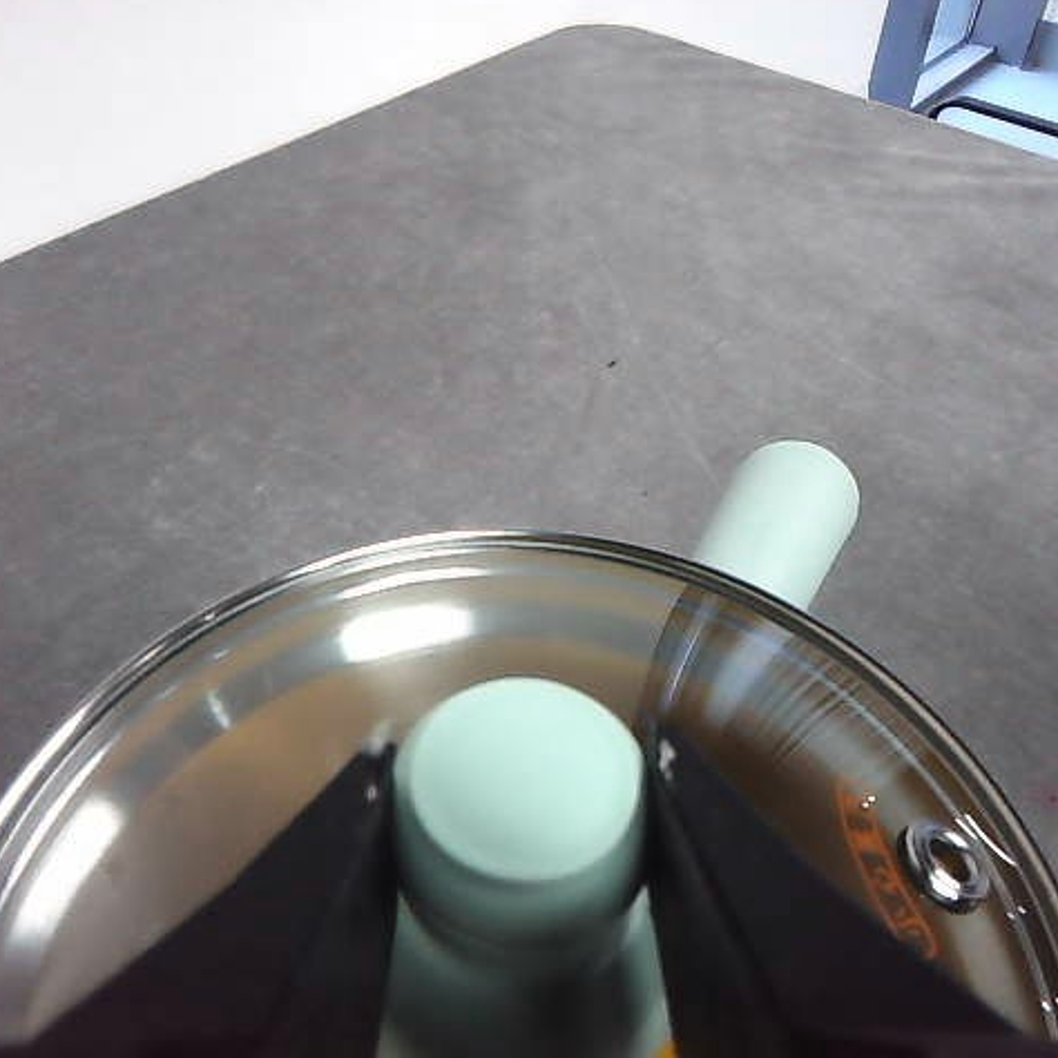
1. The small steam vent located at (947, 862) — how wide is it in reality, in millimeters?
about 10 mm
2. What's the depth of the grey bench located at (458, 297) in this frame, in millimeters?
about 518 mm
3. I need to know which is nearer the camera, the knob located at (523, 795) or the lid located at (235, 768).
the knob
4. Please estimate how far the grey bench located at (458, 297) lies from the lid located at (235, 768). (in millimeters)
about 384 mm
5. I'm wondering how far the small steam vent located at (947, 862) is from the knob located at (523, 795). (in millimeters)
about 82 mm
